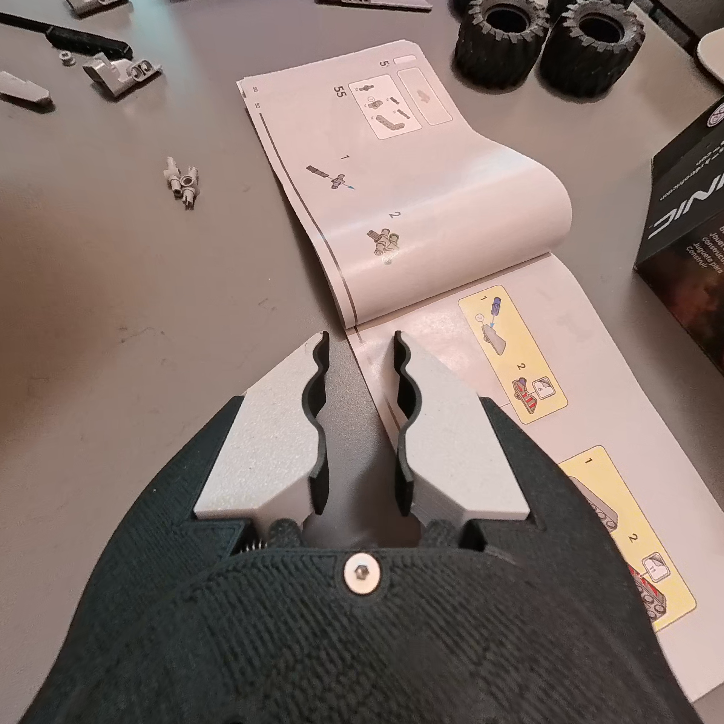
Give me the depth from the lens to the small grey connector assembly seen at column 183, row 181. Maybe 17.5 cm.
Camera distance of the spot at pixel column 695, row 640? 12.4 cm.
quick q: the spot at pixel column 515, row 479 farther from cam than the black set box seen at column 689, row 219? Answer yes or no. No.
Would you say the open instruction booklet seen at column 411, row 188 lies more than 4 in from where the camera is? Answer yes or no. Yes.
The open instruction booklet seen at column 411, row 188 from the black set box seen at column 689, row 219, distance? Around 13.6 cm, point to point.
